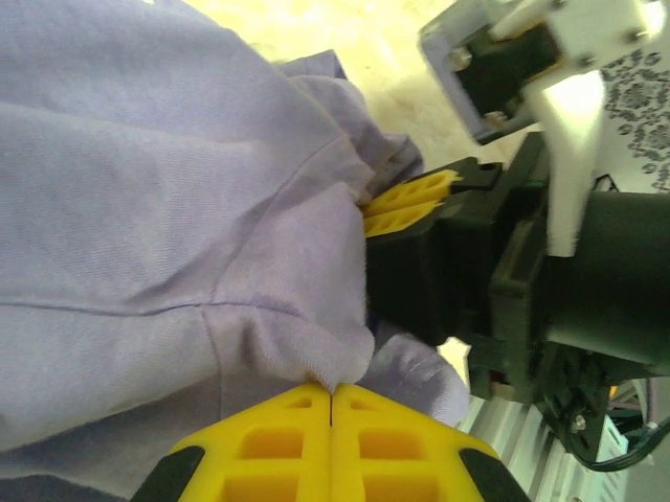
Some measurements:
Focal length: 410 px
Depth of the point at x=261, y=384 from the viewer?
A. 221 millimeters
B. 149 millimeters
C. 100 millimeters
C.
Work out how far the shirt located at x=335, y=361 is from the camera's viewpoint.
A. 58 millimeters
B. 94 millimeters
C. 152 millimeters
B.
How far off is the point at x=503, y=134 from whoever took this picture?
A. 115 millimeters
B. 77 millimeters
A.
